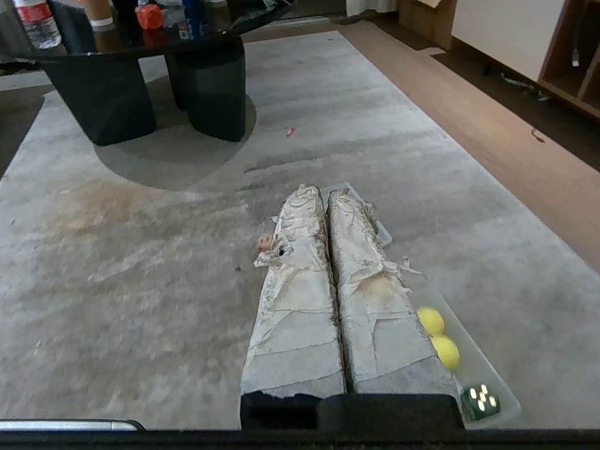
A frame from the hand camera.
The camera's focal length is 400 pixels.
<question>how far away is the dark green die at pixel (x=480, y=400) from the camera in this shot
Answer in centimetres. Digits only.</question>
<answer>68.2</answer>
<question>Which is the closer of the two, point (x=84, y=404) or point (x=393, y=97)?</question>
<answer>point (x=84, y=404)</answer>
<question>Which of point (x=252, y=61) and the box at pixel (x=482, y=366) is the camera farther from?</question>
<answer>point (x=252, y=61)</answer>
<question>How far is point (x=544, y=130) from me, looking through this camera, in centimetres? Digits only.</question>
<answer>144.0</answer>
